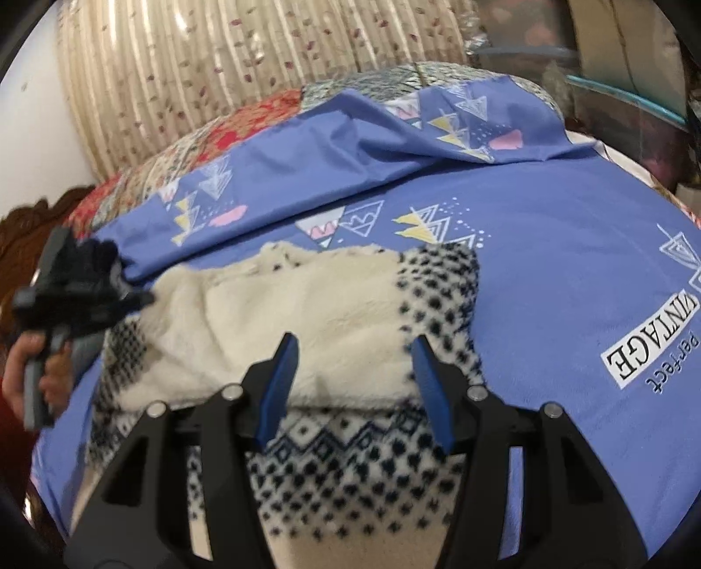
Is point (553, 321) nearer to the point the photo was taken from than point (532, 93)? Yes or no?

yes

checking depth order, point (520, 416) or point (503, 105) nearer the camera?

point (520, 416)

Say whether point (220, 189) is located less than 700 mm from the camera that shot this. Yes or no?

yes

